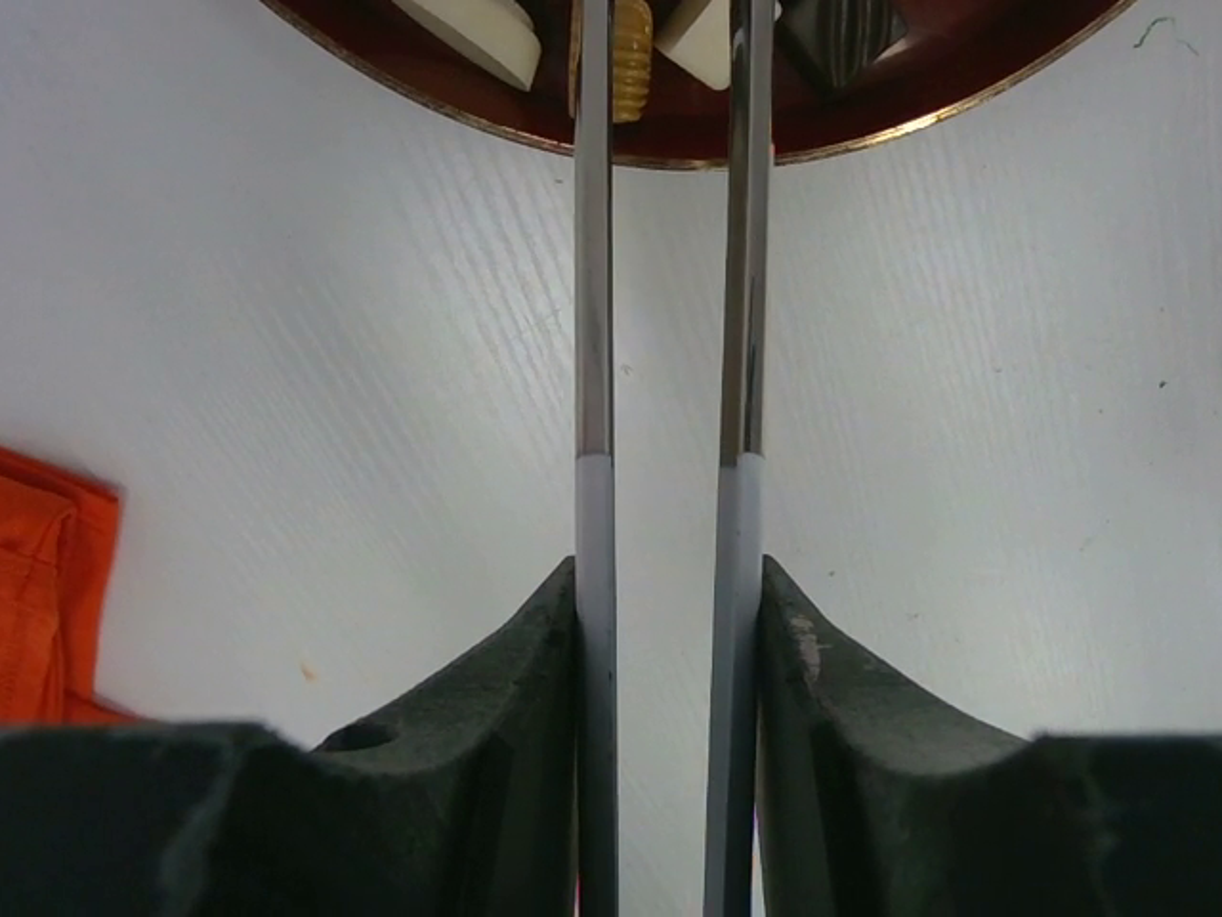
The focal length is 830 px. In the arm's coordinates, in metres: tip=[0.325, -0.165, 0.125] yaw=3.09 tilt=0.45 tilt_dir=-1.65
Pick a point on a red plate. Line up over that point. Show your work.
Red plate: at (980, 42)
Spot straight below the gripper: (668, 367)
Gap right in the image ≈ 0.079 m
Gap up in the image ≈ 0.088 m
Image right, in the arm's axes = (cos(yaw), sin(yaw)) = (cos(3.09), sin(3.09)) = (-0.999, 0.052)
Image up, in the arm's axes = (-sin(yaw), cos(yaw)) = (-0.052, -0.999)
Move = gap right × image right + gap up × image up = 0.079 × (-0.999, 0.052) + 0.088 × (-0.052, -0.999) = (-0.083, -0.084) m
Target = tip + move = (0.325, -0.165) + (-0.083, -0.084) = (0.242, -0.249) m
Length of the move = √((-0.083)² + (-0.084)²) = 0.118 m
Lined up already (within 0.02 m)? 0.118 ≥ 0.02, so no
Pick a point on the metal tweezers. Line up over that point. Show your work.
Metal tweezers: at (737, 554)
Spot straight below the gripper: (668, 367)
Gap right in the image ≈ 0.009 m
Gap up in the image ≈ 0.020 m (measured in the arm's xy plane; from this camera angle, the point appears below the landing spot)
Image right, in the arm's axes = (cos(yaw), sin(yaw)) = (cos(3.09), sin(3.09)) = (-0.999, 0.052)
Image up, in the arm's axes = (-sin(yaw), cos(yaw)) = (-0.052, -0.999)
Move = gap right × image right + gap up × image up = 0.009 × (-0.999, 0.052) + 0.020 × (-0.052, -0.999) = (-0.010, -0.020) m
Target = tip + move = (0.325, -0.165) + (-0.010, -0.020) = (0.315, -0.185) m
Length of the move = √((-0.010)² + (-0.020)²) = 0.022 m
Lined up already (within 0.02 m)? 0.022 ≥ 0.02, so no
